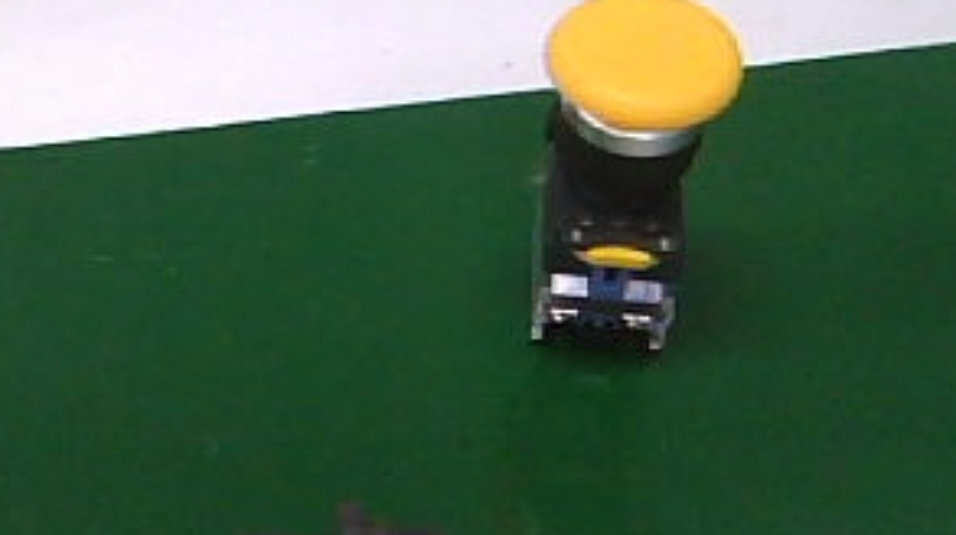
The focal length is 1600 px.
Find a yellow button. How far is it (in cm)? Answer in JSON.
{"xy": [644, 60], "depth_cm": 30.2}
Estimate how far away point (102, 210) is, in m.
0.385
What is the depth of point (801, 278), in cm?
37.1
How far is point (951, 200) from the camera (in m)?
0.388
